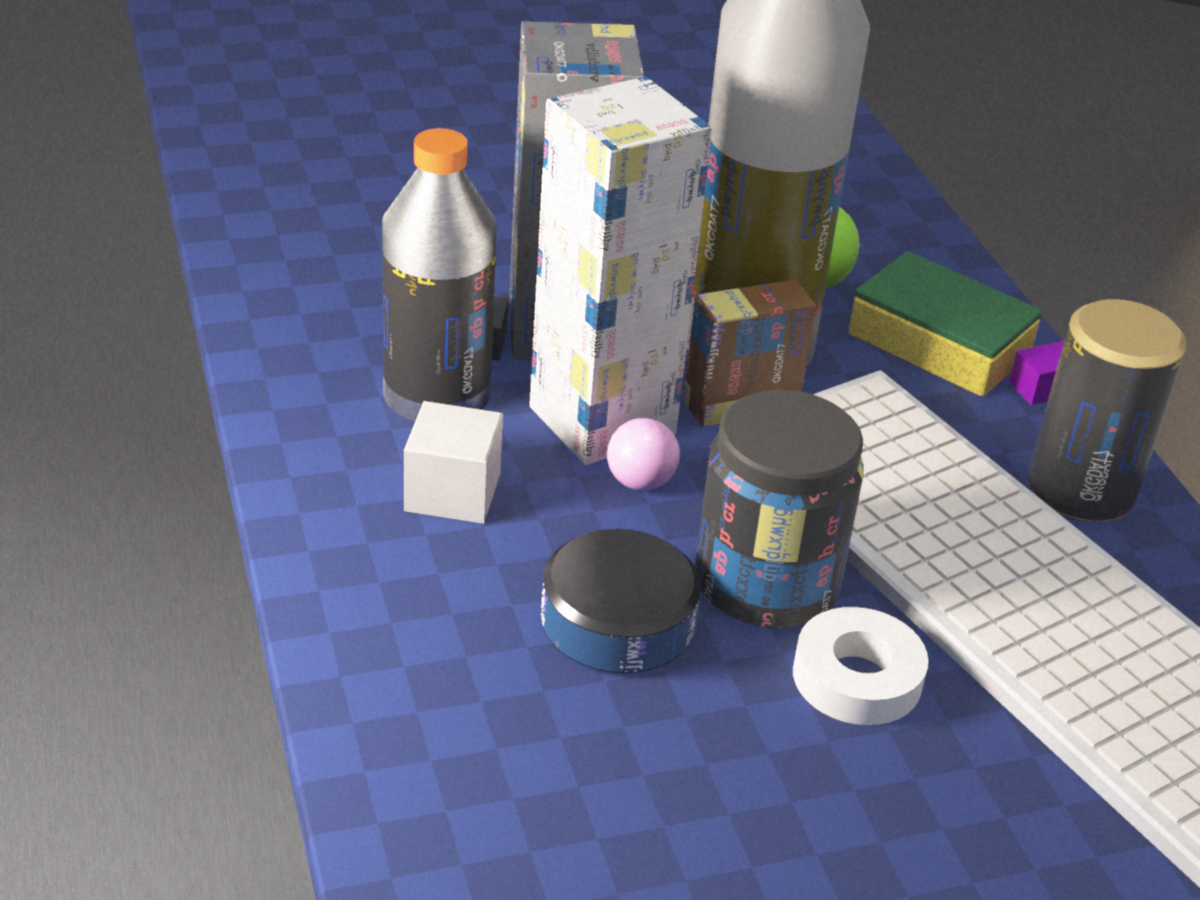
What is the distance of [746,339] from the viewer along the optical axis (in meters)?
1.110

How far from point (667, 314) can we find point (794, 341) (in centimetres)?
10.0

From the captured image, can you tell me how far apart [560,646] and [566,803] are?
0.333ft

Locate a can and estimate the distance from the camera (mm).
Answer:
(620, 600), 961 mm

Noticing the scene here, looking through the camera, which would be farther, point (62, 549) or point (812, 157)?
point (62, 549)

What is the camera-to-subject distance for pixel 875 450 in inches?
43.61

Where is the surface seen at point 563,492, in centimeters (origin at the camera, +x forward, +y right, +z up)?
(108.3, -2.2, -2.5)

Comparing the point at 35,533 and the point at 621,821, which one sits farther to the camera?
the point at 35,533

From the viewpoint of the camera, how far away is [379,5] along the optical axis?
1587 mm

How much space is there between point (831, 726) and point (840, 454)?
14.2 centimetres

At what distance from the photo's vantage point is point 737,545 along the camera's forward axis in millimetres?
970

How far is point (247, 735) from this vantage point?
190.2 cm

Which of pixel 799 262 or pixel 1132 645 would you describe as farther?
pixel 799 262

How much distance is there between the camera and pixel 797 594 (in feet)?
3.222

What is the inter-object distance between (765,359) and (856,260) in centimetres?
21.8

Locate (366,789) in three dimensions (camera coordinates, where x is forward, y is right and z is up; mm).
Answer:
(894, -115, -167)

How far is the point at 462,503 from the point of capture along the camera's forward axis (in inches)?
41.23

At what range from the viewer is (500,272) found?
4.154 feet

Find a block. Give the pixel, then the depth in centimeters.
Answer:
[452, 462], 103.0 centimeters
